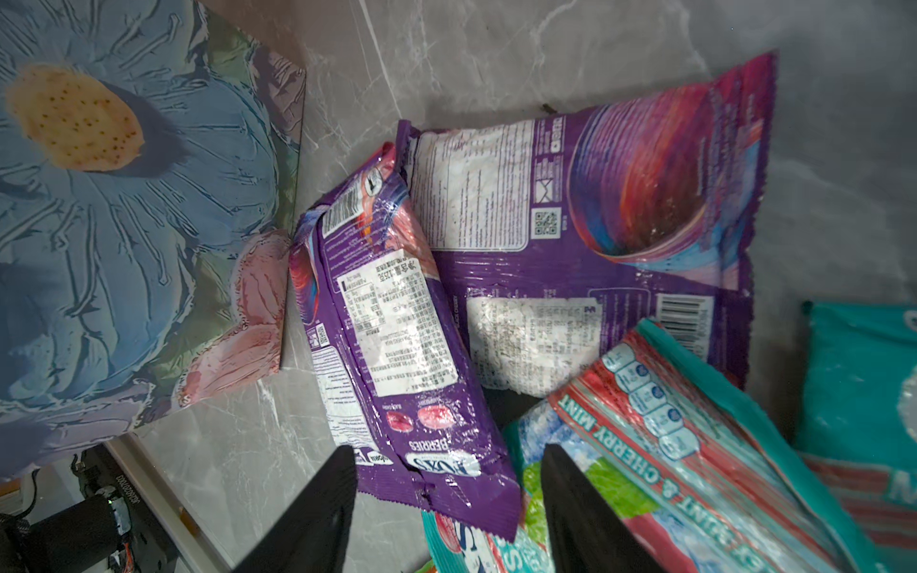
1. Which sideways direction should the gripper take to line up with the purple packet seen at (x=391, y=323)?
Left.
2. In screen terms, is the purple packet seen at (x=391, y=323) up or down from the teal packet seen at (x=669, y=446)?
Up.
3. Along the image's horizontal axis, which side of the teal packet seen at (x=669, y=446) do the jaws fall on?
Left.
